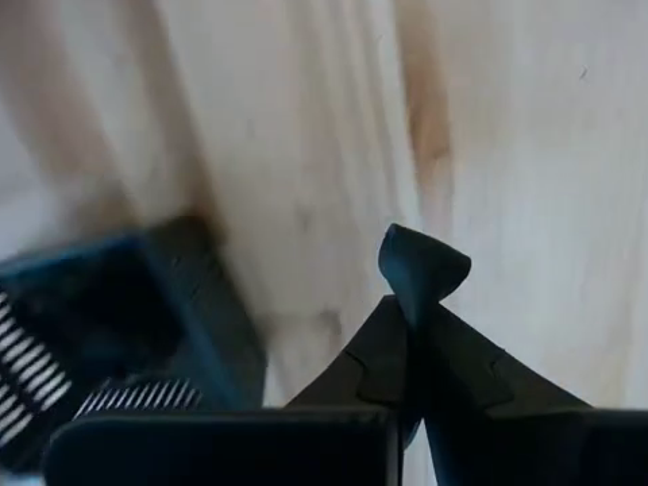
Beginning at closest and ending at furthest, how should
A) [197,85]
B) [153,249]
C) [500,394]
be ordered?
1. [500,394]
2. [153,249]
3. [197,85]

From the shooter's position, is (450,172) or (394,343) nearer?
(394,343)

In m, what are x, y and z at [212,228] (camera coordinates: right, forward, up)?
(-0.051, 0.208, 0.007)

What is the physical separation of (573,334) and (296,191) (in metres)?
0.140

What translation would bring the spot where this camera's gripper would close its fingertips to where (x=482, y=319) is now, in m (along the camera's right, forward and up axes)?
(0.053, 0.088, -0.015)

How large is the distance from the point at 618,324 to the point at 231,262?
7.07 inches

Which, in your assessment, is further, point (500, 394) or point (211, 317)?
point (211, 317)

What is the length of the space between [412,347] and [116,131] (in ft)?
0.558

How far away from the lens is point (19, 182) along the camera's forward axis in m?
0.222

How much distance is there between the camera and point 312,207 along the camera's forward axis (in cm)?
19.1

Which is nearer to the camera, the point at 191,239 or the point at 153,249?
the point at 153,249

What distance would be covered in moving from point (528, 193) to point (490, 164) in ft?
0.065

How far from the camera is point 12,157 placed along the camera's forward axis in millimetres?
216

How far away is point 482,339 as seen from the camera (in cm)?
7.8

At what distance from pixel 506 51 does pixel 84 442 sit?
0.162 meters

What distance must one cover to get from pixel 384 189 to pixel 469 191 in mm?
35

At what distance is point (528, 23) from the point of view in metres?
0.143

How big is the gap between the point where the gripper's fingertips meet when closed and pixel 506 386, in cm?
4.7

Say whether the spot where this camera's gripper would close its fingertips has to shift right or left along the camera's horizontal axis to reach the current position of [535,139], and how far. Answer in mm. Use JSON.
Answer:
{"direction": "right", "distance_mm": 59}

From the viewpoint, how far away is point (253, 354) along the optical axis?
0.216 metres

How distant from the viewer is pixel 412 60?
0.157m

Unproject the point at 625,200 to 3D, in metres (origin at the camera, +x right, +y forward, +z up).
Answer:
(0.117, 0.159, 0.017)

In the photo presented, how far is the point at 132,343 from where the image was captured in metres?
0.243

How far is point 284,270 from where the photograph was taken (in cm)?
20.9

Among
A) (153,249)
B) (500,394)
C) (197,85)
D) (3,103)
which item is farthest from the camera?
(3,103)

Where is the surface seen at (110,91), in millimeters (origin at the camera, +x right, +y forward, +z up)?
(-88, 190, 63)

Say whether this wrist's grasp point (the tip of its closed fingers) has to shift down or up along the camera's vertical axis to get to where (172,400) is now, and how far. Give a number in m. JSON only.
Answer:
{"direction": "down", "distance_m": 0.063}
